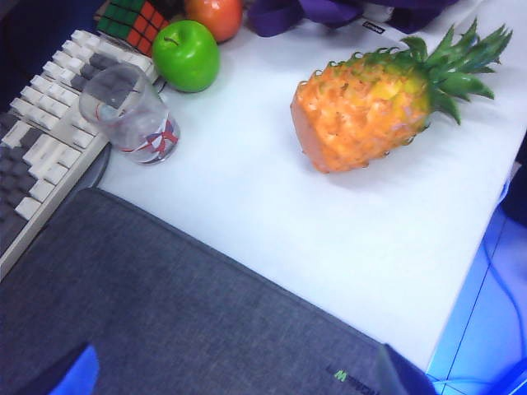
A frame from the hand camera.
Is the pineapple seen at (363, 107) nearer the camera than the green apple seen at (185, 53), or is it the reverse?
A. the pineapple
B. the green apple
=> A. the pineapple
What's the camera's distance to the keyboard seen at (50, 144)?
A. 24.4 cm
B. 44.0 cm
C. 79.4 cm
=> B. 44.0 cm
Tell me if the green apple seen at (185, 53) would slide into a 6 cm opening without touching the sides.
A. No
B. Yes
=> A. No
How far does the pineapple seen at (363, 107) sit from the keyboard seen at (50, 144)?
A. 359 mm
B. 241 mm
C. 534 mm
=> A. 359 mm
